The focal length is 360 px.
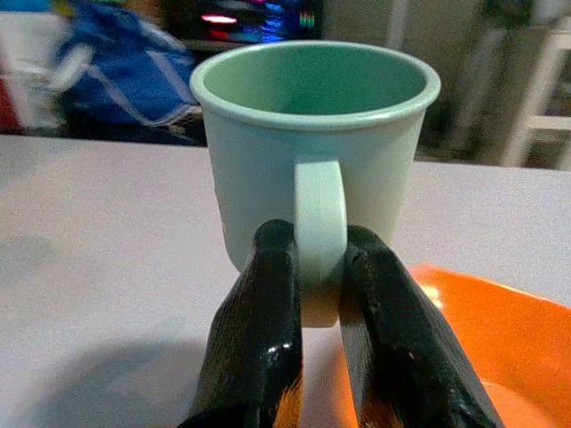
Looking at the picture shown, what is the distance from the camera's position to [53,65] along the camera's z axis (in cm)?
69.8

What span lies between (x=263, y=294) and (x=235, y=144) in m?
0.059

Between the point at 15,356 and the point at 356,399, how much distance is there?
279 millimetres

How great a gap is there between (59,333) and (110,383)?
0.071 meters

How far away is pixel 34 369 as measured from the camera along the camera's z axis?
24.2 cm

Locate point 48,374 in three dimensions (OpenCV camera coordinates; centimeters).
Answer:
(-15.8, 10.9, 23.7)

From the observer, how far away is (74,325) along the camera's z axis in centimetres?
27.6

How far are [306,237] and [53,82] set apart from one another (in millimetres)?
788

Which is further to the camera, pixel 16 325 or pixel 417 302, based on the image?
pixel 16 325

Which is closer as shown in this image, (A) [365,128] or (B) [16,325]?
(A) [365,128]

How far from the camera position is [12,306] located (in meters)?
0.294

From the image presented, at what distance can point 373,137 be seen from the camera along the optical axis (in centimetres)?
9.9

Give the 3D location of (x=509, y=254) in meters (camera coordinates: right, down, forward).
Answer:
(0.224, 0.043, 0.358)

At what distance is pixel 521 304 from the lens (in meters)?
0.240

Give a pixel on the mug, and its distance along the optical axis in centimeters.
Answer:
[313, 152], 9.9 centimeters

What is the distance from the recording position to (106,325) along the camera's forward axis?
27.6 cm

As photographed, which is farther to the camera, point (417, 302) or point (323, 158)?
point (323, 158)

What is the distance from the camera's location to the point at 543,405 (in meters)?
0.219
